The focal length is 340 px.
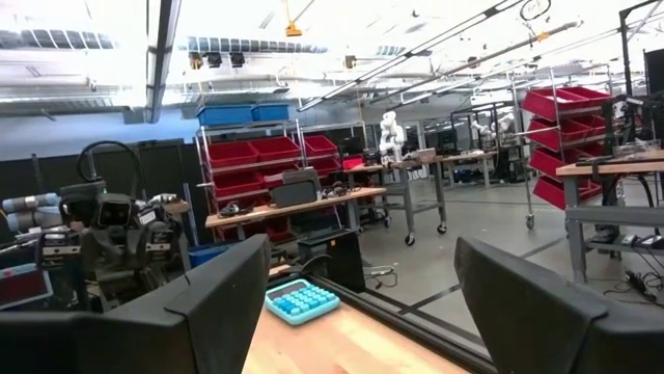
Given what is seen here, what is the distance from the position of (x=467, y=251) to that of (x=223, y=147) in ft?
12.168

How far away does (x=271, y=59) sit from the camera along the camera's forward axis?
15.234 ft

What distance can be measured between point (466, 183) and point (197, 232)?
5.071 m

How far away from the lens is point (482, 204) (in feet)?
16.730

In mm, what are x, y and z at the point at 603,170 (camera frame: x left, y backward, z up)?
(-1759, -2168, 114)

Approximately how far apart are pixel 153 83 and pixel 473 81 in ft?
16.327

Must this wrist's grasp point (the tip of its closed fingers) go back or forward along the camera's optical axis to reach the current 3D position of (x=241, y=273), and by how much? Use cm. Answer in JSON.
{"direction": "back", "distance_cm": 2.9}

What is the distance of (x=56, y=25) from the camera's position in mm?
3218

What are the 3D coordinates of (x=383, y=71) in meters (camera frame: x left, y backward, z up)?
(-0.795, -5.317, 1.853)

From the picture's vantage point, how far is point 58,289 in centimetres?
218.9

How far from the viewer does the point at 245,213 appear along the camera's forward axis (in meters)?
3.286

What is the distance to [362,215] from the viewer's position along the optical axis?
15.924 ft

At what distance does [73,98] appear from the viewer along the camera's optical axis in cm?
398.0

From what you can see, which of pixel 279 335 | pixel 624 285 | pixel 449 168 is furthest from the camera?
pixel 449 168

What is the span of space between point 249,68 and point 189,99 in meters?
0.922

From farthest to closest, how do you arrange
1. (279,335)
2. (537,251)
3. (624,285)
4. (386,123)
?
(386,123) → (537,251) → (624,285) → (279,335)

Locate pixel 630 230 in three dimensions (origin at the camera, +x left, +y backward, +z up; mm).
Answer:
(-2224, -2493, -311)

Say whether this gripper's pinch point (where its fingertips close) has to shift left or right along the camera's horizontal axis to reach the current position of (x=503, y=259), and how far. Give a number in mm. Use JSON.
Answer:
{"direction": "right", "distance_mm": 32}

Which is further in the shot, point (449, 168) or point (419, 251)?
point (449, 168)

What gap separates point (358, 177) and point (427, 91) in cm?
256.8

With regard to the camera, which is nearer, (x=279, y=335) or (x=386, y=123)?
(x=279, y=335)

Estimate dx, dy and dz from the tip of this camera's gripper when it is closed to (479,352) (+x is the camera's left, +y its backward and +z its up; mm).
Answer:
(-173, -309, -187)

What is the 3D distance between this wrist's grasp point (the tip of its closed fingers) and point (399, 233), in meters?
4.403

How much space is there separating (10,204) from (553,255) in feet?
13.165

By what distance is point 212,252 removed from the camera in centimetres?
284.3

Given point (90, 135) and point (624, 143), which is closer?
point (624, 143)

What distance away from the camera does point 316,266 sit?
83.2cm
